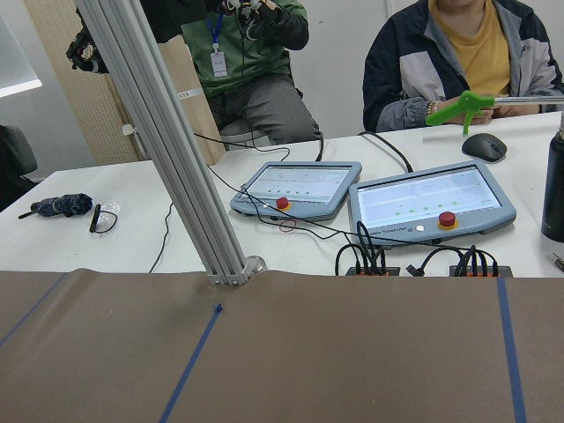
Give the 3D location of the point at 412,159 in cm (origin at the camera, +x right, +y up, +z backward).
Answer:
(33.3, 13.1, -104.5)

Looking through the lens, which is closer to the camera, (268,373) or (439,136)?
(268,373)

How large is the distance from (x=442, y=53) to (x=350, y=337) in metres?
1.009

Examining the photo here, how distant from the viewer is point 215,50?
59.64 inches

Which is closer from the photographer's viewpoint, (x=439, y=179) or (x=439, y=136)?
(x=439, y=179)

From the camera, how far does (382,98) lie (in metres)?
1.304

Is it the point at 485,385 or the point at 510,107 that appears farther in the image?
the point at 510,107

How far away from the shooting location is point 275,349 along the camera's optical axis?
0.548m

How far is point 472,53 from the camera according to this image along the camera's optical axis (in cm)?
120.5

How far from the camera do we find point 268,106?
1474 millimetres

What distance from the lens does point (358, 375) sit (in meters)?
0.486

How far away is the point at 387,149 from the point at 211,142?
0.559 meters

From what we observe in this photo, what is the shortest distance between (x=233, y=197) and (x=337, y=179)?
276 mm

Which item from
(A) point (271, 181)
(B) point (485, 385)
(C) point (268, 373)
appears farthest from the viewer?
(A) point (271, 181)

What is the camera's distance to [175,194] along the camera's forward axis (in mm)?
580

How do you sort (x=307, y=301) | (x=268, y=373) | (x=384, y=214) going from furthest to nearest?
(x=384, y=214) → (x=307, y=301) → (x=268, y=373)

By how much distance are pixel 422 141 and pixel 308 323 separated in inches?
28.54

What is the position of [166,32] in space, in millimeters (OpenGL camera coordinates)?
(-325, 495, -1131)

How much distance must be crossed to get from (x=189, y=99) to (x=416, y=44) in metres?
0.711

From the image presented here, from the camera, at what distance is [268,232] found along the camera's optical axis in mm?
955

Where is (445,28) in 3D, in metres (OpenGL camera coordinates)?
(0.487, 0.545, -1.221)

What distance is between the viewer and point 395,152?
1099mm

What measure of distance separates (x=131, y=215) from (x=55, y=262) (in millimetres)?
235
